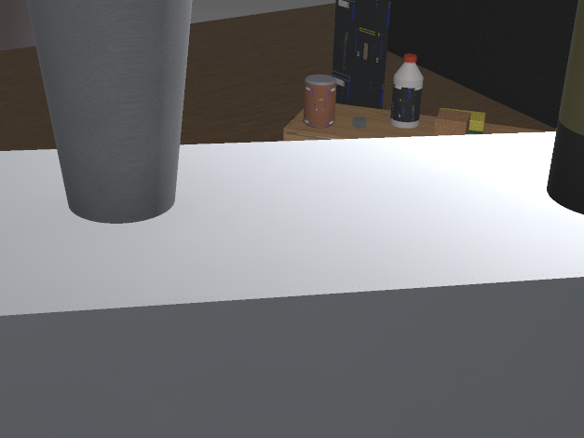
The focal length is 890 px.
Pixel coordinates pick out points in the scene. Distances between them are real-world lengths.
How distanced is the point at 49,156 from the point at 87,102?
0.377 ft

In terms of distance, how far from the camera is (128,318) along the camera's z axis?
0.357 meters

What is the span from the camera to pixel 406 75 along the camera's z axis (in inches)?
80.82

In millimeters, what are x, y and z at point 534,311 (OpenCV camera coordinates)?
(107, 41, 392)

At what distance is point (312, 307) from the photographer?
14.58 inches

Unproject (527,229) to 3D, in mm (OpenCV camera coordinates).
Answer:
(114, 5, 429)

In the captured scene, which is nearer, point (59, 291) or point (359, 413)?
point (59, 291)

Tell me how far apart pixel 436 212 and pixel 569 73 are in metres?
0.095

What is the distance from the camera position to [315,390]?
0.389 m

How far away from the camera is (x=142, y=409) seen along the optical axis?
37.7 centimetres

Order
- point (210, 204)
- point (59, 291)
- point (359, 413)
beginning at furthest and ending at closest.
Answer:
point (210, 204), point (359, 413), point (59, 291)

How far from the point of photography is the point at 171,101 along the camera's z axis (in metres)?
0.406

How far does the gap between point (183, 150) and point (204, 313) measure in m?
0.167

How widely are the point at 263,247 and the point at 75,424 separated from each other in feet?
0.363

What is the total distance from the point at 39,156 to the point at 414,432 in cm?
25.1

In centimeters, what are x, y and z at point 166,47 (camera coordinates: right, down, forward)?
(-5.5, -7.5, 38.9)

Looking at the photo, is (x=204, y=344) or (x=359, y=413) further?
(x=359, y=413)

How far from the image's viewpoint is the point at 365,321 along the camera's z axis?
37.8 cm

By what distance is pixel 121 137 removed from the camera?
398mm

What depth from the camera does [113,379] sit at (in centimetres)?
36.8

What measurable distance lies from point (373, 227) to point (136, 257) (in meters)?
0.113

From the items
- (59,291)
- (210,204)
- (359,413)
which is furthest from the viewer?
(210,204)
